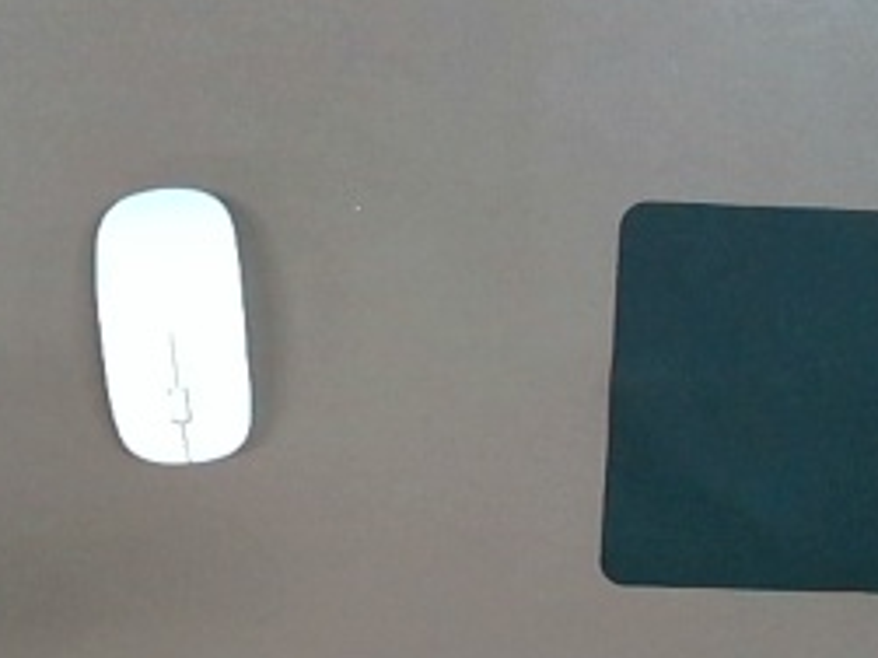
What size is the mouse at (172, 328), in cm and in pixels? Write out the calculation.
Physical size ≈ 11.3 cm
Edge pixels: (160, 191), (185, 463)
Size in pixels = sqrt((185 - 160)^2 + (463 - 191)^2) = 273 px
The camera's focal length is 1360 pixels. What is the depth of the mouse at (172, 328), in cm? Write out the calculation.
Distance = focal length * physical size / size in pixels = 1360 * 11.3 / 273 = 56.3 cm
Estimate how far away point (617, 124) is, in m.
0.552
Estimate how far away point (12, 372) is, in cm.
56.4
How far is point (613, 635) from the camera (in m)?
0.578
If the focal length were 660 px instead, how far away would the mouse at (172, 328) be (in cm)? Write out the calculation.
Distance = focal length * physical size / size in pixels = 660 * 11.3 / 273 = 27.3 cm
